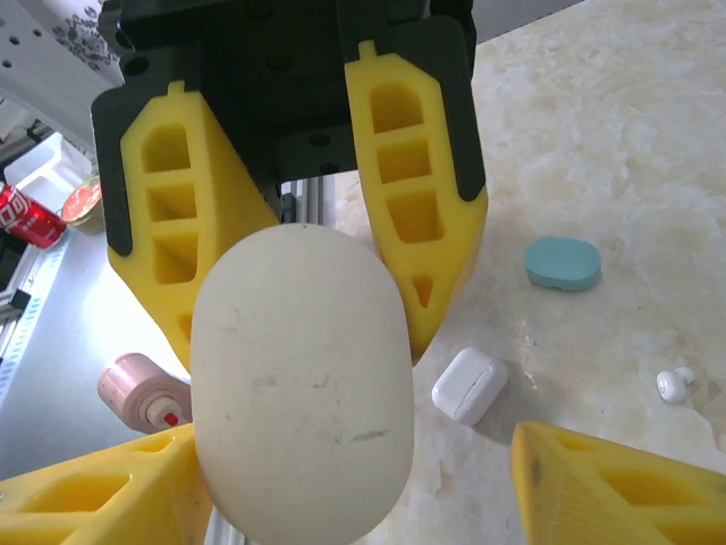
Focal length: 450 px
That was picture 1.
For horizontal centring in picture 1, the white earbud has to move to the left.
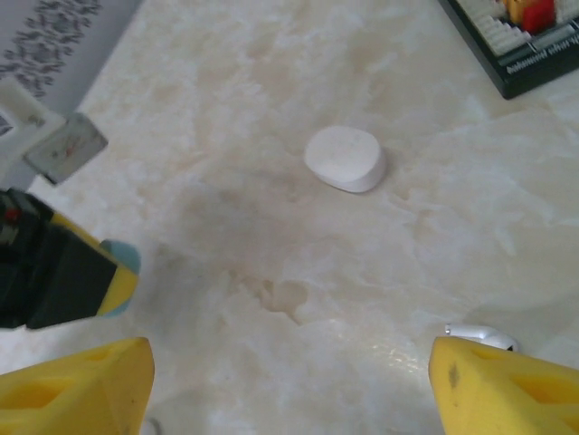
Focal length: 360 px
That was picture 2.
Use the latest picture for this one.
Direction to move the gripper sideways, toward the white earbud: right.
